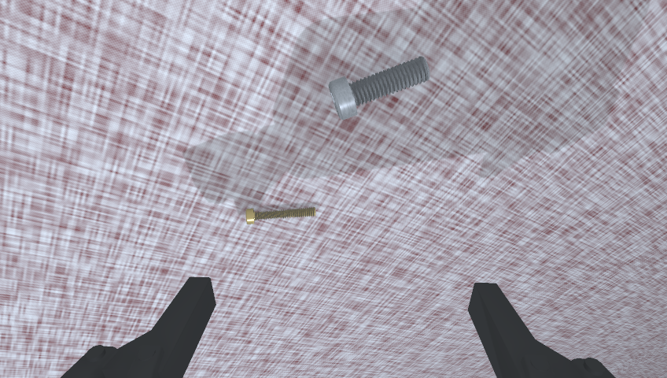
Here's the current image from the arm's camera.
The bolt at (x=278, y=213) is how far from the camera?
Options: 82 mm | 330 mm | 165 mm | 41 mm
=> 165 mm
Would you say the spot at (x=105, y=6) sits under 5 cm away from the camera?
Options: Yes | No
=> No
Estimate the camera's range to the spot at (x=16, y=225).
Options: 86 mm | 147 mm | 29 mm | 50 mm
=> 147 mm
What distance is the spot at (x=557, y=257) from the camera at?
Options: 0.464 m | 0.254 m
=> 0.254 m
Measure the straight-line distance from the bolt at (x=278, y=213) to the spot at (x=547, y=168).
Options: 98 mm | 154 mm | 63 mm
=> 154 mm
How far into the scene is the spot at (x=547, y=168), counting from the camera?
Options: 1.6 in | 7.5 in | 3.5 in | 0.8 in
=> 7.5 in
